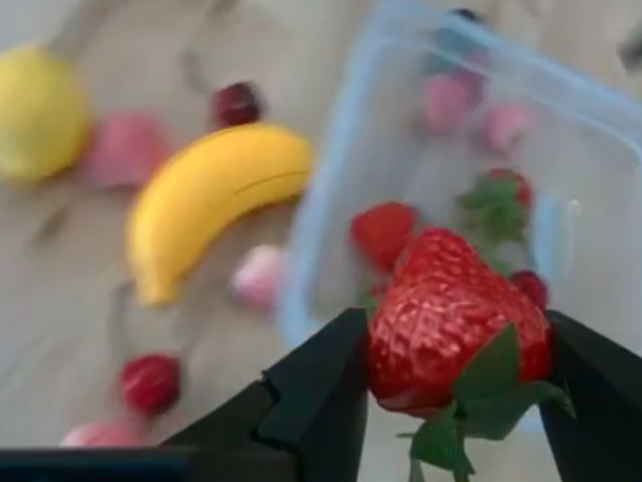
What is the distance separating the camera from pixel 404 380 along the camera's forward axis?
89mm

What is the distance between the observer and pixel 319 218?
27.0 cm

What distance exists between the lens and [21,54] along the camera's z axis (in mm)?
230

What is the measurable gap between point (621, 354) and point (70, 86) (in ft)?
0.729

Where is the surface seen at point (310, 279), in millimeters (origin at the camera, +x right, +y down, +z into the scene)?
(-4, 17, 258)

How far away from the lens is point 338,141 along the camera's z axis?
0.944ft

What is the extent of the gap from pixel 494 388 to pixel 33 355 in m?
0.191

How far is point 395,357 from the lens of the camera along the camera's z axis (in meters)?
0.090

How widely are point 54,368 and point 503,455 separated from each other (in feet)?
0.620

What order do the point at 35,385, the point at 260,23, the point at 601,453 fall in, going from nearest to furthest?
the point at 601,453, the point at 35,385, the point at 260,23

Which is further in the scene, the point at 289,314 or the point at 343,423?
the point at 289,314

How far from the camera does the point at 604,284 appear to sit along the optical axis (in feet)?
0.969

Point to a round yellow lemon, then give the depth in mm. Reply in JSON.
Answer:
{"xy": [20, 108], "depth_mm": 219}

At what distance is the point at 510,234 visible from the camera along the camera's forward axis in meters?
0.272

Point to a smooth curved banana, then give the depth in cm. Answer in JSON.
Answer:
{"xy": [206, 199], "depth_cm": 23.2}

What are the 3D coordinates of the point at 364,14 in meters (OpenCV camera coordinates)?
(0.026, -0.131, 0.324)

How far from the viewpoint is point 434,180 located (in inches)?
11.53

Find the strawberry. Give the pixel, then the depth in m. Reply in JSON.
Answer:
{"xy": [449, 328], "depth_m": 0.088}

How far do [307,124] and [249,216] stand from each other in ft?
0.198

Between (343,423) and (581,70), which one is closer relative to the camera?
(343,423)
